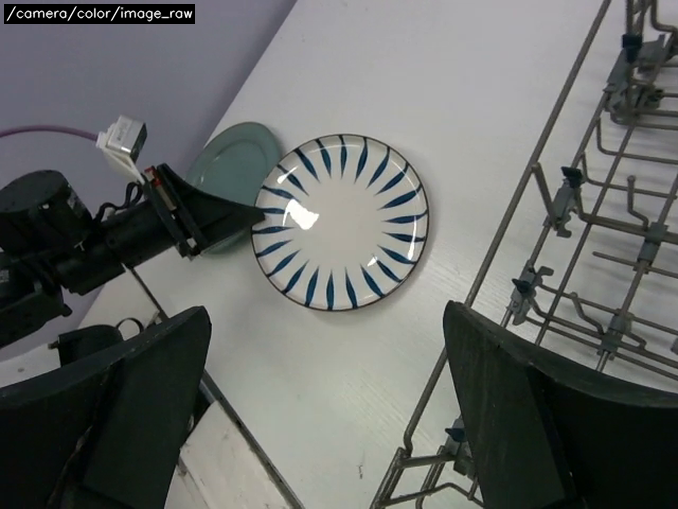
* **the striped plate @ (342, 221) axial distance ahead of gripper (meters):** 0.281
